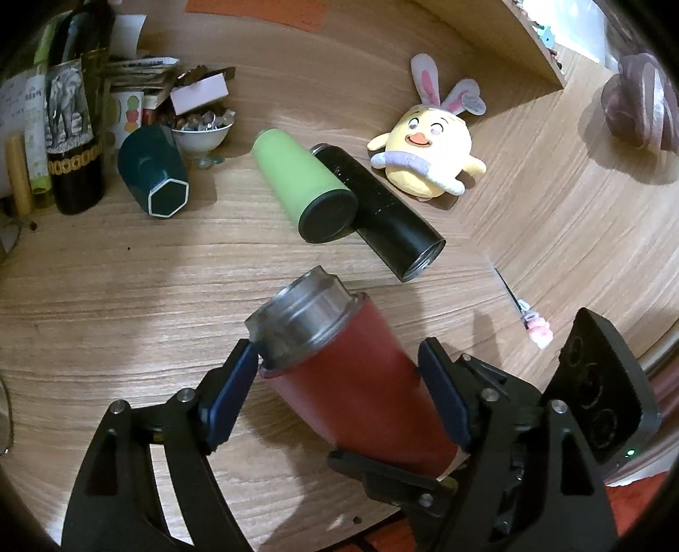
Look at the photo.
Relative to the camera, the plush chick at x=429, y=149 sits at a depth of 38.1 cm.
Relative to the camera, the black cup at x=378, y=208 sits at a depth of 26.7 cm.
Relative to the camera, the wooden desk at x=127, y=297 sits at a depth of 15.0 cm.
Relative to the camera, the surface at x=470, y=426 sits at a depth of 6.3 cm.
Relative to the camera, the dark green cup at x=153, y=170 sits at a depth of 17.6 cm.
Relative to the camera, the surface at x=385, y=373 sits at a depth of 10.2 cm.
